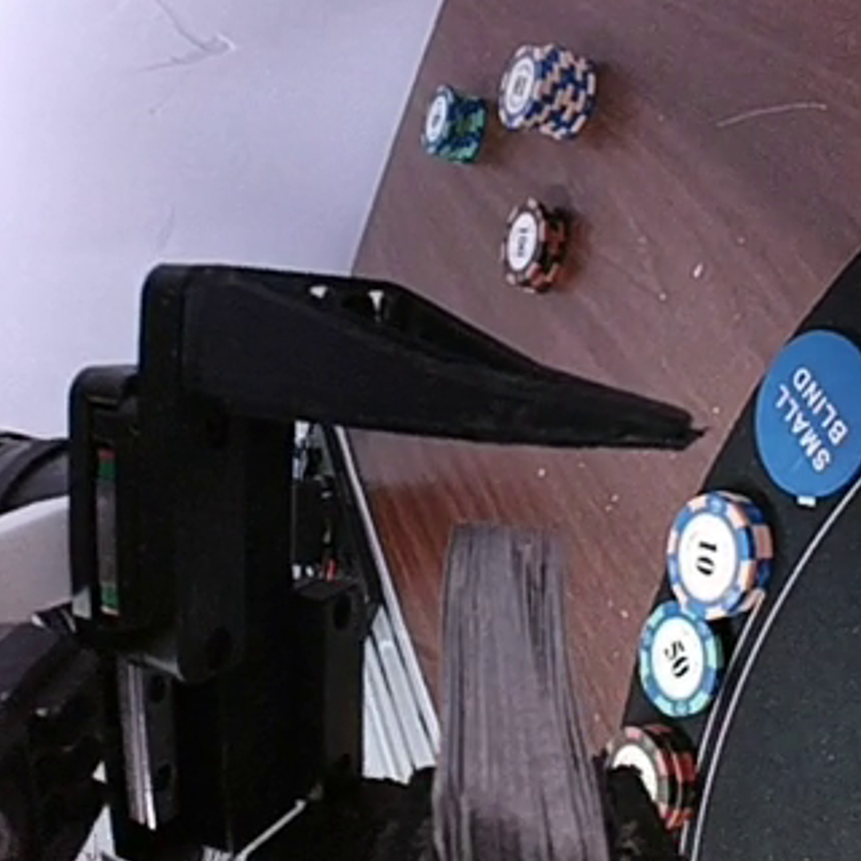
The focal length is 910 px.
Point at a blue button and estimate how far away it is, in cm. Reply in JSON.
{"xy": [819, 398], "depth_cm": 25.4}
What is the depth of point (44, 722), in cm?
9.9
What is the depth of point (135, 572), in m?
0.138
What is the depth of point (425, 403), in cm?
13.6
